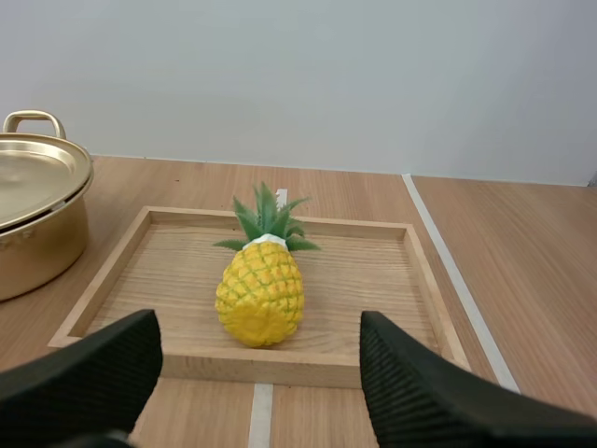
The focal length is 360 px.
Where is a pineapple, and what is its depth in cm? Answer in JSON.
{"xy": [259, 302], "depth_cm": 21.3}
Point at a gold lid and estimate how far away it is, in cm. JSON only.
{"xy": [44, 168], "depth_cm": 30.4}
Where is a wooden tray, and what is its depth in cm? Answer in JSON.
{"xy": [164, 266], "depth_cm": 30.6}
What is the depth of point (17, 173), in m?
0.28
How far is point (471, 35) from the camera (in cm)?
39.4
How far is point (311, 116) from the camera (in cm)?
44.9
